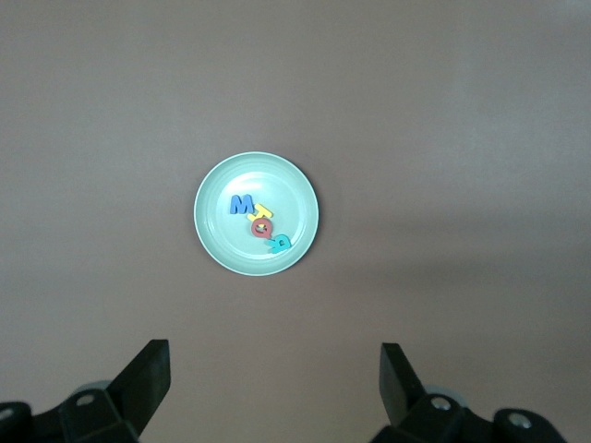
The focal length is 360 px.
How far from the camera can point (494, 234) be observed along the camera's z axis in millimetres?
596

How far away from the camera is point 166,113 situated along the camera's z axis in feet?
1.91

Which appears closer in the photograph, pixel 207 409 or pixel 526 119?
pixel 526 119

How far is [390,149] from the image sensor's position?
58.2 cm

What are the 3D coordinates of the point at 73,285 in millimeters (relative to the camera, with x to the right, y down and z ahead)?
(-391, 105, 617)

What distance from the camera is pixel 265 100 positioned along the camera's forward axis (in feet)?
1.89

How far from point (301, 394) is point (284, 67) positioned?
1.832 ft

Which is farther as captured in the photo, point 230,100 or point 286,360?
point 286,360

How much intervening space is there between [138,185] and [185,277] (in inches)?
6.79

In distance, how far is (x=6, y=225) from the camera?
0.61 metres

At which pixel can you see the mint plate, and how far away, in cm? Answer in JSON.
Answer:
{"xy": [222, 250], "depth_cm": 59.2}

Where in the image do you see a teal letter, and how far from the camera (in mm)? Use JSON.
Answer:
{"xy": [281, 242], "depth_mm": 592}

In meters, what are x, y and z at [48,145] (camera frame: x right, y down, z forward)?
(-0.415, -0.133, 0.589)

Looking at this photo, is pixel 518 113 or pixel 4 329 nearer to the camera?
pixel 518 113

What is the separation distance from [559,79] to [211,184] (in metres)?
0.58

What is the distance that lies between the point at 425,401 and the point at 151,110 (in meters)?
0.60

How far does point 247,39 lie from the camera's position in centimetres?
56.6

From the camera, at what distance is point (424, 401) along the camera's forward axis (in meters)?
0.11

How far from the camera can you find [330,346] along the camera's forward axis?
2.047ft
